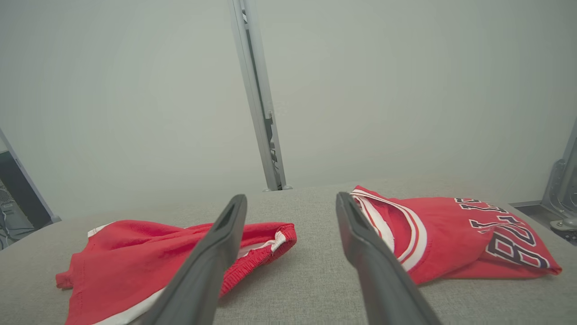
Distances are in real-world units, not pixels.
Euclidean point [515, 51]–point [337, 35]:
0.496m.
farther target (point [205, 280], point [429, 92]):
Point [429, 92].
direct distance point [330, 239]–point [464, 251]:
0.150m.
